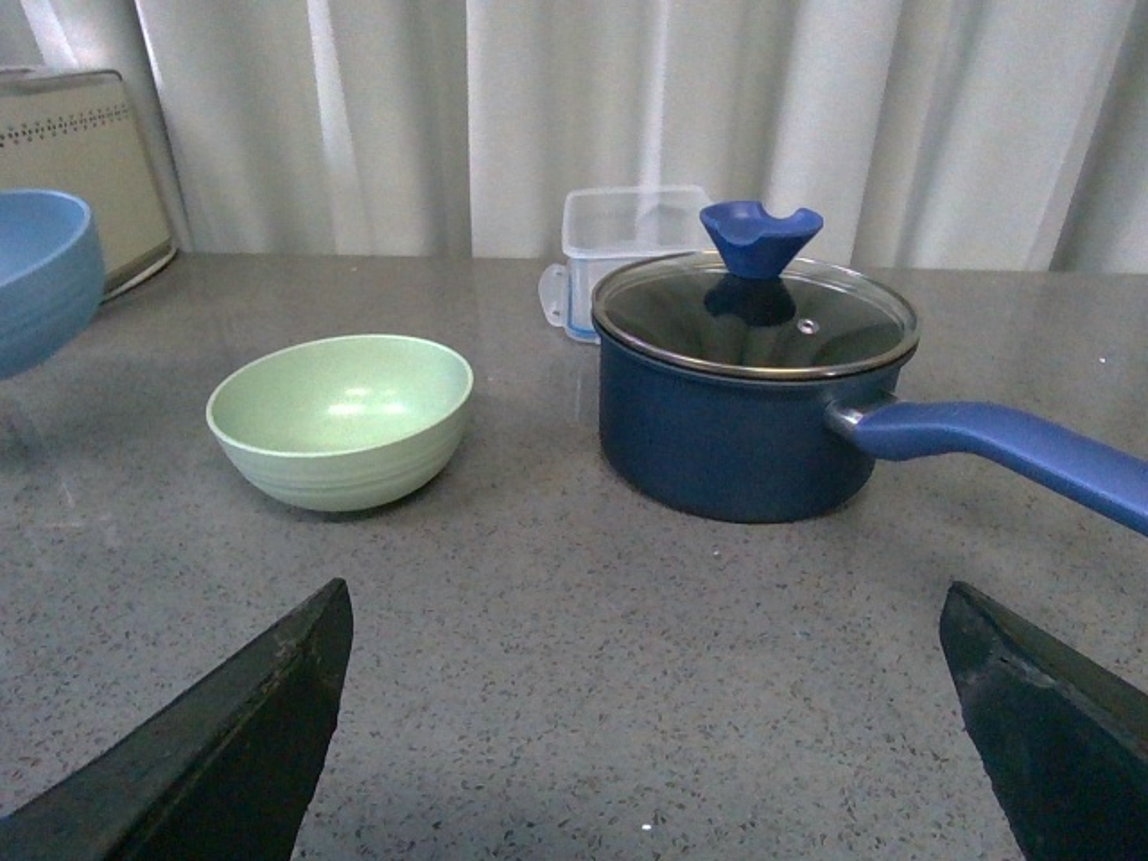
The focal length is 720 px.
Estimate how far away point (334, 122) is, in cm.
69.4
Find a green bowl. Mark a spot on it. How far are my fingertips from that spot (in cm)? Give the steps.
Where the fingertips would meet: at (630, 599), depth ~ 10.0 cm
Green bowl: at (336, 422), depth ~ 43.1 cm
Ahead = object depth - fingertip depth = 43.1 - 10.0 = 33.1 cm
Right of the fingertips ~ -15.2 cm
Down from the fingertips ~ -3.3 cm
Distance = sqrt(ahead**2 + right**2 + down**2) = sqrt(33.1**2 + (-15.2)**2 + (-3.3)**2) = 36.6 cm
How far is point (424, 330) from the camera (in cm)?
59.1
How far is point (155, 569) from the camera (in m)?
0.34
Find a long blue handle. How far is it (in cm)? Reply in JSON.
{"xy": [1105, 479], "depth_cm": 23.6}
